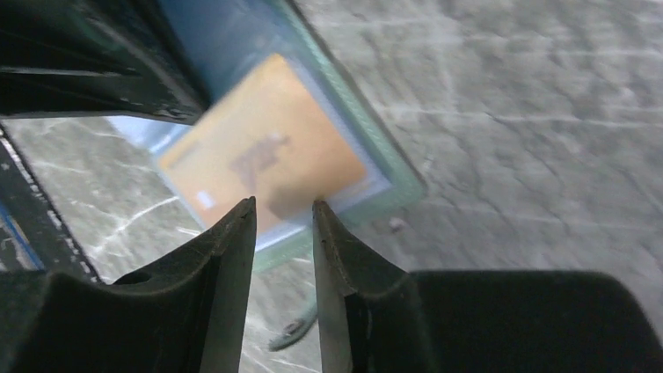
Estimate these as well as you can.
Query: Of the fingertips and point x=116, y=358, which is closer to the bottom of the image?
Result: point x=116, y=358
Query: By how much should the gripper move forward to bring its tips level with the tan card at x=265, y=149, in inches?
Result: ~0.9 in
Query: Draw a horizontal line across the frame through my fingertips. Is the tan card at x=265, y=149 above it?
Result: yes
